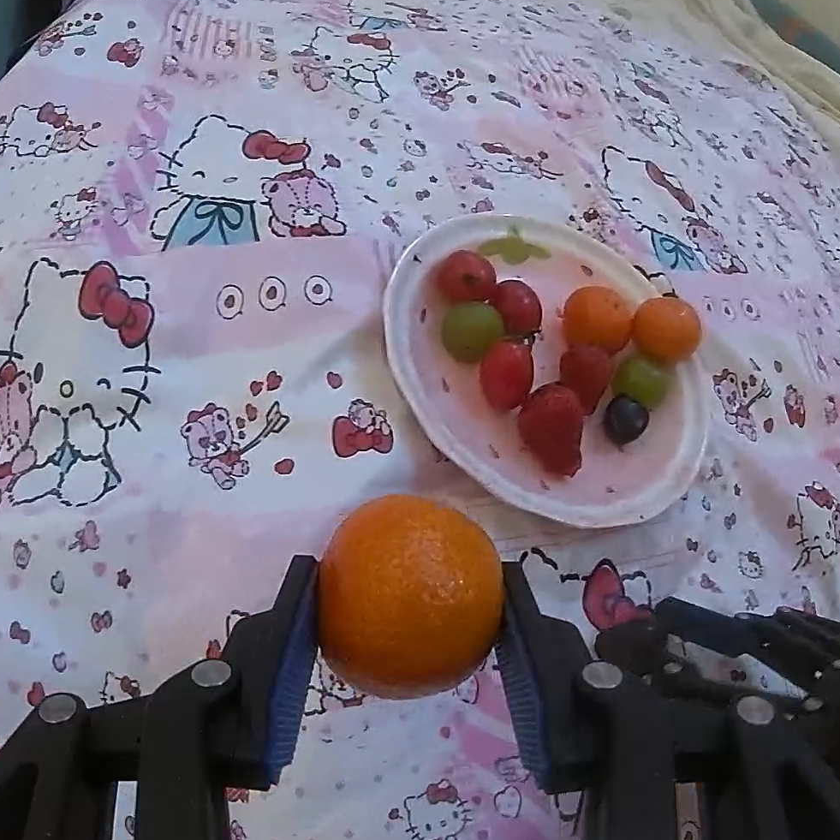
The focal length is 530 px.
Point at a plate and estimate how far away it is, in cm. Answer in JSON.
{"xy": [678, 481], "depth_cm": 25.0}
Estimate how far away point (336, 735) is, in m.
0.179
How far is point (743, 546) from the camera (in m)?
0.259
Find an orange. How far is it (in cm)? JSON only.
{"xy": [409, 594], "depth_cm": 9.9}
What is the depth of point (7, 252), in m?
0.202
